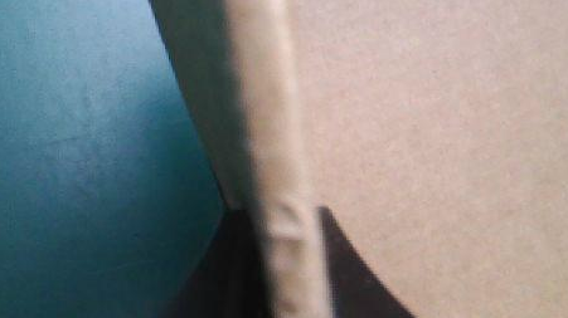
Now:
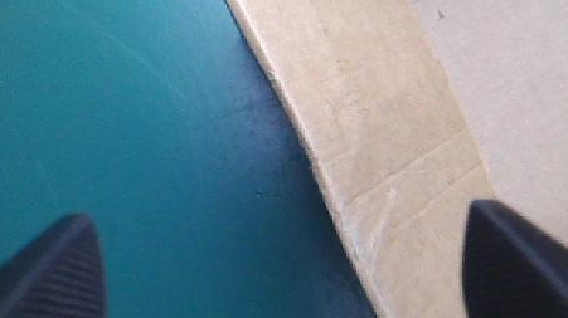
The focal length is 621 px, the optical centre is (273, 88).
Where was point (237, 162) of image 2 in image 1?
[91, 198]
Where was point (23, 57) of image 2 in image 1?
out of view
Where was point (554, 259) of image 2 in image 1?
on the gripper
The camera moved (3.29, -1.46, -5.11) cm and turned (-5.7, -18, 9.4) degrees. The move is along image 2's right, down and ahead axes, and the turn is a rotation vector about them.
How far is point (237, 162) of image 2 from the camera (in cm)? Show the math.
Same point in image 1: (91, 198)
Lens distortion: small
Corrected for the turn = (91, 198) rotated by (5.7, 18, -9.4) degrees = (306, 143)
Disparity in x = 306 - 237 = 69 px
Pixels from centre = 306 - 273 = 33 px
Depth = (focal length · move right - pixels from centre · move ahead) / disparity = (621 · 3.29 - 33 · (-5.11)) / 69 = (2043.09 - (-168.63)) / 69 = 2211.72 / 69 = 32.1 cm
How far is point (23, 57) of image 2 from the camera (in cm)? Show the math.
Same point in image 1: out of view, so can't triangulate
Estimated depth ≈ 33.1 cm
